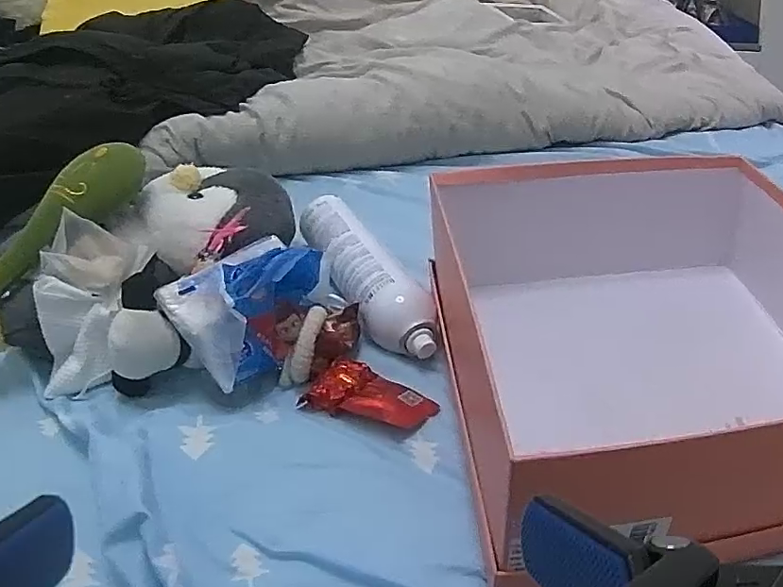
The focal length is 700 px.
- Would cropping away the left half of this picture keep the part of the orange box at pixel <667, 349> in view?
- Yes
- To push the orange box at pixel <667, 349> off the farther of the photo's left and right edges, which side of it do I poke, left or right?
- Right
